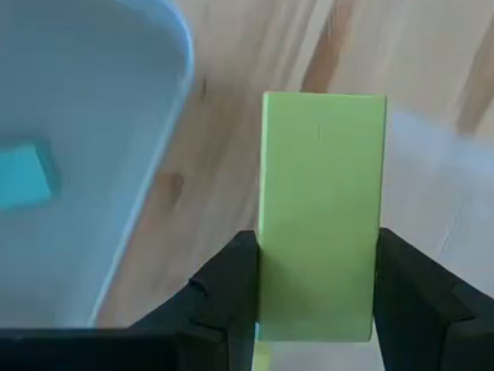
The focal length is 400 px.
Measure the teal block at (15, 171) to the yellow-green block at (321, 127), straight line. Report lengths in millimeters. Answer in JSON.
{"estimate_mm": 177}
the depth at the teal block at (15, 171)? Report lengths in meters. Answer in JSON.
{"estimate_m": 0.201}
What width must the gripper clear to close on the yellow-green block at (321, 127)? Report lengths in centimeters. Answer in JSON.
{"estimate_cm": 2.8}
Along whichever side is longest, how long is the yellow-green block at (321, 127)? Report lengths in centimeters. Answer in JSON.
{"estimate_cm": 5.9}
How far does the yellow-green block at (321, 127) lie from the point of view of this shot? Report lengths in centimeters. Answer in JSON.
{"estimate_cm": 9.5}
